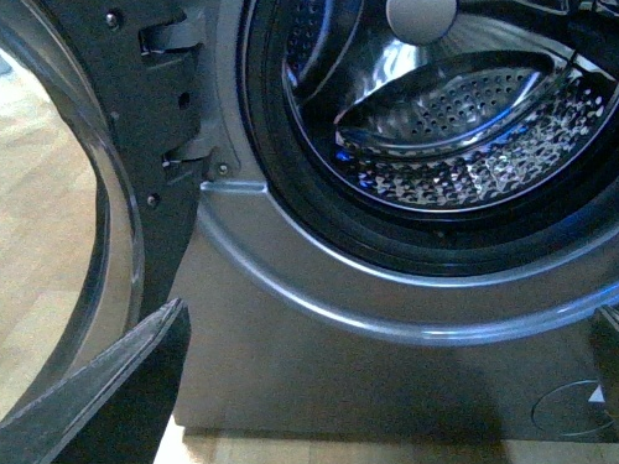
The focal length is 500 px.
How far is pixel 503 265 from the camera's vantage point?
488 millimetres

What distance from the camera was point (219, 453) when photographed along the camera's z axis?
65.1 centimetres

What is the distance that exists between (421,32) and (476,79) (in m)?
0.111

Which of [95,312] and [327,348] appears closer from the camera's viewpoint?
[95,312]

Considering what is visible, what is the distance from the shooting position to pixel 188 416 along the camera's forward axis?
25.38 inches

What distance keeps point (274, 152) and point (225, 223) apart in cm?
8.5

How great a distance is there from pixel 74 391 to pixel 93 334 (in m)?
0.279

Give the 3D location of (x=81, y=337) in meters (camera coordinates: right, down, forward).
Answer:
(-0.151, 0.070, 0.335)

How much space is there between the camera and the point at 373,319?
520 millimetres

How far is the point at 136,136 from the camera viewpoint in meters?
0.319

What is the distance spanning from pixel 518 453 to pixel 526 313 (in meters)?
0.252

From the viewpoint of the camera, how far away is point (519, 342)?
1.716ft

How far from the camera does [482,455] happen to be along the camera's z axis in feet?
2.092

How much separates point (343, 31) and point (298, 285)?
33.1 cm

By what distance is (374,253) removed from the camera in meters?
0.489

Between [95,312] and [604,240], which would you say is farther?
[604,240]

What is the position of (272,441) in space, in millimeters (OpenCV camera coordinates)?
(-48, 279, 664)

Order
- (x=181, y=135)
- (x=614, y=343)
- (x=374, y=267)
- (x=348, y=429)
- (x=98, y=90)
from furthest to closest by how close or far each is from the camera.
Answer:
(x=348, y=429), (x=374, y=267), (x=181, y=135), (x=98, y=90), (x=614, y=343)

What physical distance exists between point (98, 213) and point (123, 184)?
39mm

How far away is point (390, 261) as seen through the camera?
1.617ft

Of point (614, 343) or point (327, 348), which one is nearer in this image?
point (614, 343)

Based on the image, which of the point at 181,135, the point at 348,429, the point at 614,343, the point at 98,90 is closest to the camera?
the point at 614,343

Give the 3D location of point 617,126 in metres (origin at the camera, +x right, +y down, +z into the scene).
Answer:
(0.283, -0.097, 0.436)
